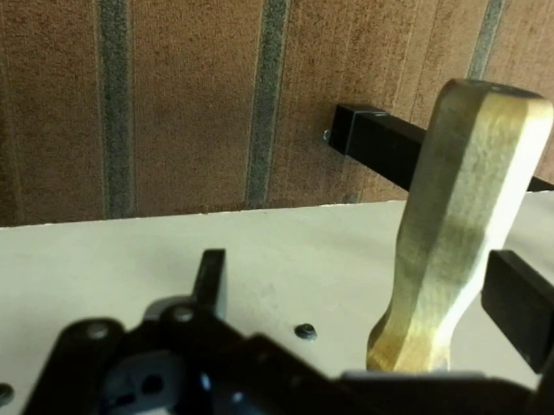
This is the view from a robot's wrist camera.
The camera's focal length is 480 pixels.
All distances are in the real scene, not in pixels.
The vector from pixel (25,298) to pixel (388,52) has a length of one hundred five centimetres.
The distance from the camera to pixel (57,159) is eighty-nine centimetres.
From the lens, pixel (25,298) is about twenty-nine centimetres away.
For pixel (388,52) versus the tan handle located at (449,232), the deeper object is pixel (388,52).
